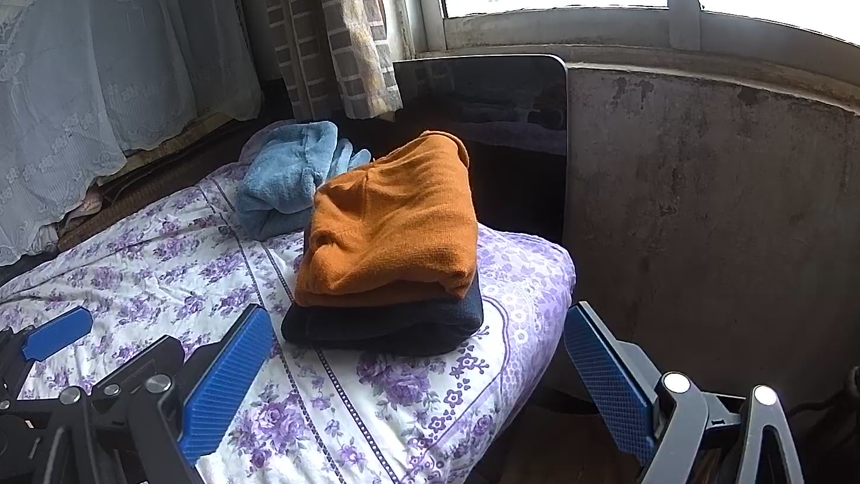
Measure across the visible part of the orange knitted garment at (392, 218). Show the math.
Physical size ~ 14.4 cm
Opposite edges: (309, 227), (474, 211)
Size in pixels = sqrt((474 - 309)**2 + (227 - 211)**2) = 166 px
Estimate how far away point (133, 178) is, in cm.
73.5
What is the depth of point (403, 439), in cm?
22.3
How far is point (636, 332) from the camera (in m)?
0.621
